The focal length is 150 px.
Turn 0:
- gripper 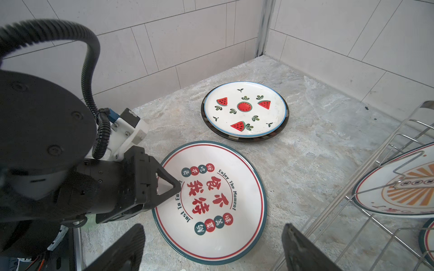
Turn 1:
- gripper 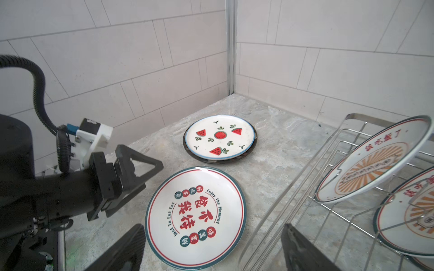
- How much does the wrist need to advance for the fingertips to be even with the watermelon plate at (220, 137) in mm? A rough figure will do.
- 366mm.
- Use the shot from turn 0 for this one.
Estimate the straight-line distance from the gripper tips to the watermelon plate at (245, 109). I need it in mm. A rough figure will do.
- 354mm.
